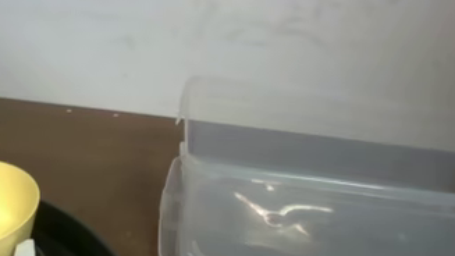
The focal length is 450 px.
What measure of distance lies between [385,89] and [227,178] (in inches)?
15.58

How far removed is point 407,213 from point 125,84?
0.403 metres

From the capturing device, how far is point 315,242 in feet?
1.115

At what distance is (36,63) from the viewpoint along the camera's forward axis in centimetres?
58.6

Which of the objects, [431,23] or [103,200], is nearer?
[103,200]

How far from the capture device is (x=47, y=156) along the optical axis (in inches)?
18.91

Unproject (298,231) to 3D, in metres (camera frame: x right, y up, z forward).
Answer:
(0.050, -0.075, 0.333)

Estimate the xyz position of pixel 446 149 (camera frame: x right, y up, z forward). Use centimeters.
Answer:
(23.1, -2.5, 52.3)

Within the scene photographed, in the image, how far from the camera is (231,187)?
0.303m

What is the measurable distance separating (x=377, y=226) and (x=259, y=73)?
323mm

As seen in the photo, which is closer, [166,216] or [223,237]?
[223,237]

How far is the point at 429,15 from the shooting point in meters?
0.592

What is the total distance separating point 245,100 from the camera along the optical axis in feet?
1.551

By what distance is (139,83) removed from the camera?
0.607 metres

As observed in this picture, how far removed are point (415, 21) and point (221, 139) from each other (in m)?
0.284

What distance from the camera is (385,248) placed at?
34.3 cm

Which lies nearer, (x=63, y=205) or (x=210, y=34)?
(x=63, y=205)

